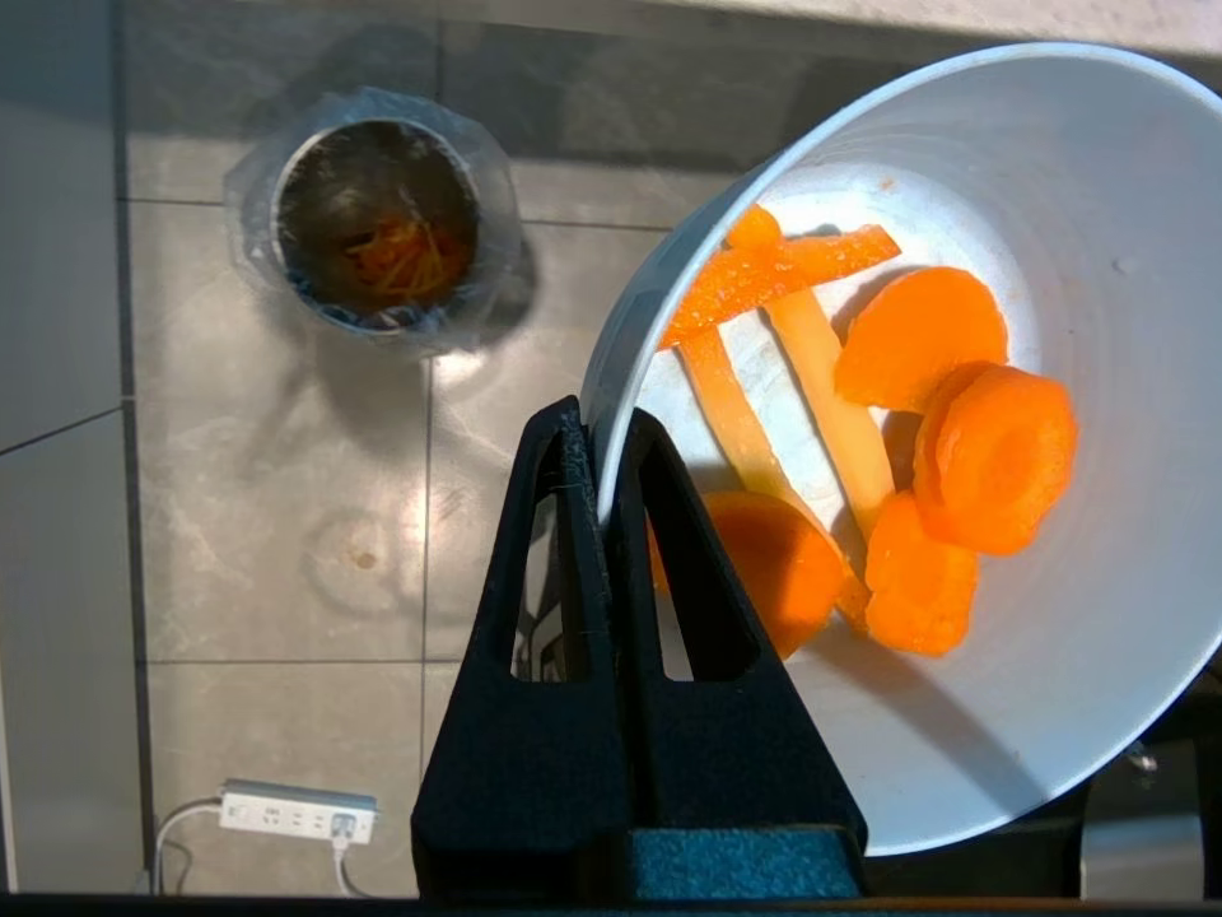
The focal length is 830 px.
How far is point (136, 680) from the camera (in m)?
1.103
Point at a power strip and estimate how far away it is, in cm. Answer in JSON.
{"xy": [262, 806], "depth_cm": 112.9}
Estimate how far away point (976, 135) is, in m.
0.126
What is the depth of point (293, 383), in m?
1.041
